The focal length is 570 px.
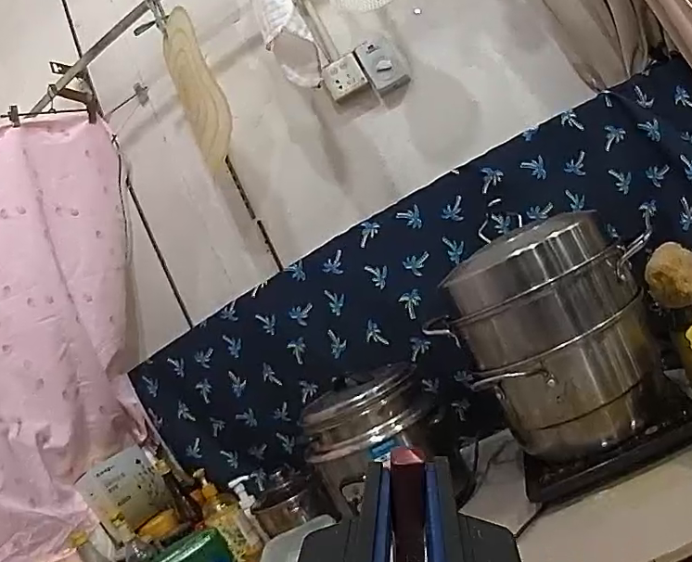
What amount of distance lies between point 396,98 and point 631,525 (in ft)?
3.255

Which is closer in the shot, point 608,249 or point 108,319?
point 608,249

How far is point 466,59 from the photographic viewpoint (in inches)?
47.34

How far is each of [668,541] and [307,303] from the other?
0.849 metres

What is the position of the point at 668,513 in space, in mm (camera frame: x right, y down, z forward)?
(376, 269, 560)

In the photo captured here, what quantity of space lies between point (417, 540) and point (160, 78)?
1498 mm

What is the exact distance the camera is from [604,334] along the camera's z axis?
0.709m

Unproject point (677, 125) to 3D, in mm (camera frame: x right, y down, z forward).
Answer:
(613, -310, 930)

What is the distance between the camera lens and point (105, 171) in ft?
4.498

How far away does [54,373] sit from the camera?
111.7 cm

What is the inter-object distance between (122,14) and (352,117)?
77.1 cm

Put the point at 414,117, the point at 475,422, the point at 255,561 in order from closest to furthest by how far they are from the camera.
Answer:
the point at 255,561 < the point at 475,422 < the point at 414,117

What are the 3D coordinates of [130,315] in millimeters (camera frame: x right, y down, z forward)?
(-558, 80, 1412)

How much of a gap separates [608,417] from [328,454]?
45.2 cm

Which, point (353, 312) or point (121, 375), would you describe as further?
point (121, 375)

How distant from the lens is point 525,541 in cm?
68.4

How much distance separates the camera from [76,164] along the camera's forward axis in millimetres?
1300

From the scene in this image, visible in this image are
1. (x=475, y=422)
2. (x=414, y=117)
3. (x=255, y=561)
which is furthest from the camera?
(x=414, y=117)

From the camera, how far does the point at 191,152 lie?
1.381m

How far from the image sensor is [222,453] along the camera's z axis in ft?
4.332

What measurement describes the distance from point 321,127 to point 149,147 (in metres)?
0.465

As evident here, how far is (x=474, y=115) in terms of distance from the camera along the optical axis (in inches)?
47.41

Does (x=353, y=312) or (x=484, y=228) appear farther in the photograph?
(x=353, y=312)
